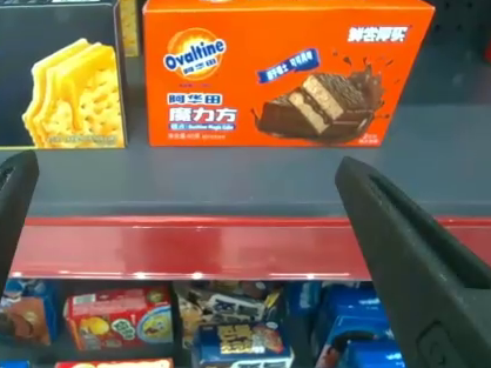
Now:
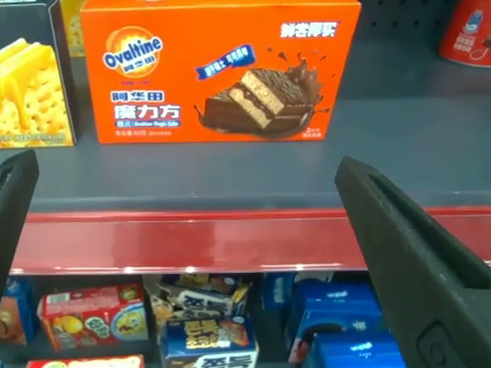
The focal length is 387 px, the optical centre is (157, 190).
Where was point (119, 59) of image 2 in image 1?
[179, 61]
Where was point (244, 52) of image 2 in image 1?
[309, 56]
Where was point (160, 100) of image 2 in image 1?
[217, 103]
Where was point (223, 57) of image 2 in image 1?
[287, 60]
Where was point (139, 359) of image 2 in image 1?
[168, 362]
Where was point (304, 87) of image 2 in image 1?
[367, 92]
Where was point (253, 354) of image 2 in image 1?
[287, 361]
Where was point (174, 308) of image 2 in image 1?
[203, 312]
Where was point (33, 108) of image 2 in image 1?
[88, 109]
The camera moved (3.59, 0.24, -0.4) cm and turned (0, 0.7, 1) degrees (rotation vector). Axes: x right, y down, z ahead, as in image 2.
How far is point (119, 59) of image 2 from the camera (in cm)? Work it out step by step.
Same point in image 1: (179, 61)
Lens distortion: small
Without the rotation = (179, 61) rotated by (0, -0.7, -1) degrees = (172, 61)
Parallax in x = 172 − 119 = 53 px
Pixels from centre = 172 − 157 = 15 px
Depth = (focal length × move right − pixels from centre × move ahead) / parallax = (387 × 3.59 − 15 × (-0.4)) / 53 = (1389.33 − (-6)) / 53 = 1395.33 / 53 = 26.3 cm
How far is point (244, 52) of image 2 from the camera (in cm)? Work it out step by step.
Same point in image 1: (309, 56)
Lens distortion: small
Without the rotation = (309, 56) rotated by (0, -0.7, -1) degrees = (301, 54)
Parallax in x = 301 − 244 = 57 px
Pixels from centre = 301 − 157 = 144 px
Depth = (focal length × move right − pixels from centre × move ahead) / parallax = (387 × 3.59 − 144 × (-0.4)) / 57 = (1389.33 − (-57.6)) / 57 = 1446.93 / 57 = 25.4 cm
